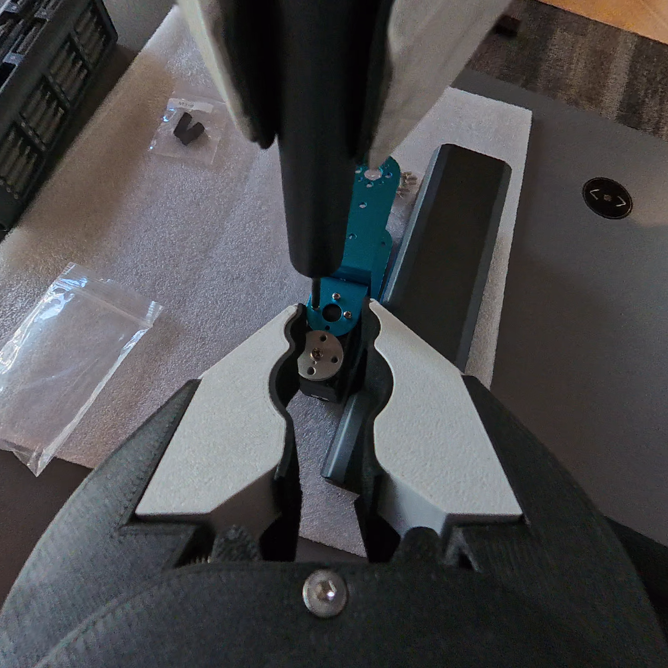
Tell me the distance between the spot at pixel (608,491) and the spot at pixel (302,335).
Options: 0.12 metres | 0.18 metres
0.18 metres
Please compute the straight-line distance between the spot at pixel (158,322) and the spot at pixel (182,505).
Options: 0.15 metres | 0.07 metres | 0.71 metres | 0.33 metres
0.15 metres
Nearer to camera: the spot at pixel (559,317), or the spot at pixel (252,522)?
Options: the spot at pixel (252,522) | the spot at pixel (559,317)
the spot at pixel (252,522)
